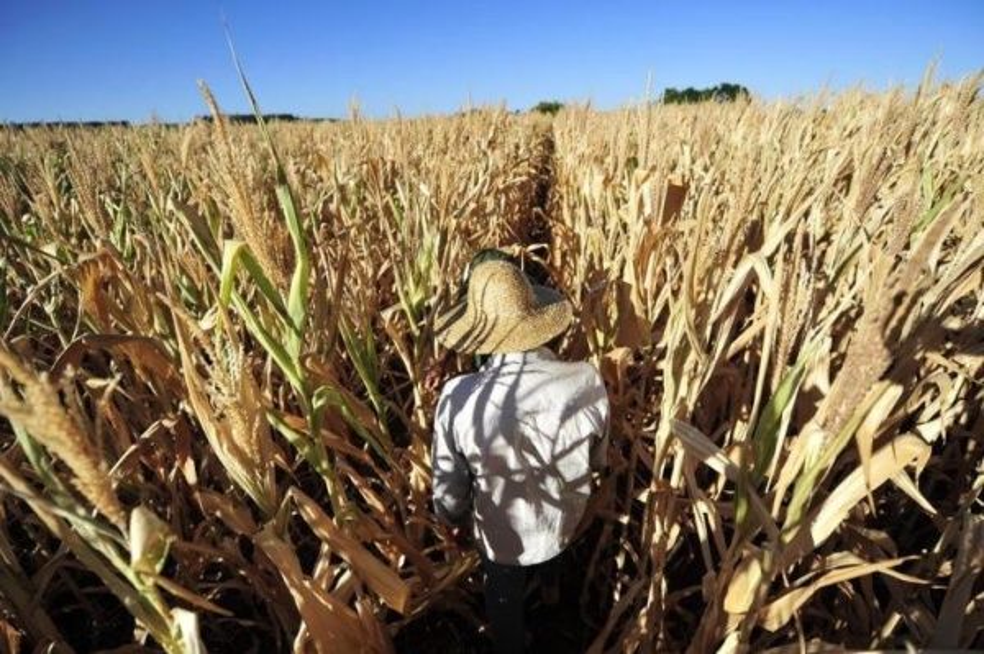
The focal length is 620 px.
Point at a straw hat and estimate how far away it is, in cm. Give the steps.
Position in the image: (502, 313)
Edge pixels: (437, 323), (569, 304)
Size in the image = sqrt((569 - 437)^2 + (323 - 304)^2) = 133 px
Physical size: about 38.8 cm
Depth = focal length * physical size / size in the image = 620 * 38.8 / 133 = 180.9 cm
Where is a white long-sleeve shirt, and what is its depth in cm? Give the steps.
Position in the image: (520, 451)
Edge pixels: (496, 561), (542, 348)
Size in the image = sqrt((542 - 496)^2 + (561 - 348)^2) = 218 px
Physical size: about 63.2 cm
Depth = focal length * physical size / size in the image = 620 * 63.2 / 218 = 179.7 cm
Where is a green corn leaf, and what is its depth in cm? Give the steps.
Position in the image: (299, 266)
Edge pixels: (284, 184), (297, 353)
Size in the image = sqrt((297 - 284)^2 + (353 - 184)^2) = 169 px
Physical size: about 37.6 cm
Depth = focal length * physical size / size in the image = 620 * 37.6 / 169 = 137.9 cm
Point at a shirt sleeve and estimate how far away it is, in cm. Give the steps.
Position in the image: (448, 467)
Edge pixels: (445, 387), (455, 523)
Size in the image = sqrt((455 - 445)^2 + (523 - 387)^2) = 136 px
Physical size: about 40.2 cm
Depth = focal length * physical size / size in the image = 620 * 40.2 / 136 = 183.3 cm
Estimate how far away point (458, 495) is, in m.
1.867
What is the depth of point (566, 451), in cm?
181.6
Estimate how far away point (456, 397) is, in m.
1.770
